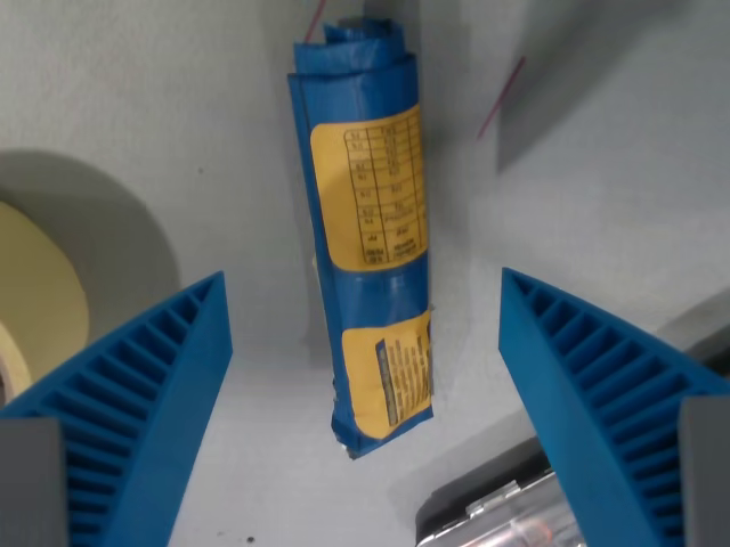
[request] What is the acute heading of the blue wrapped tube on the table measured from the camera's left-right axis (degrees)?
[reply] 85 deg
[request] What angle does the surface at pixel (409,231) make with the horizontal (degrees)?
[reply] 34 deg
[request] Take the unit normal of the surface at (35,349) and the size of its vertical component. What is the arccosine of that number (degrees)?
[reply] 87 deg
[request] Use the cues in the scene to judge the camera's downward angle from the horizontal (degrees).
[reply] 64 deg
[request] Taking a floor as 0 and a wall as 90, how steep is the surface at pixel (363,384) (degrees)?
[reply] 6 deg
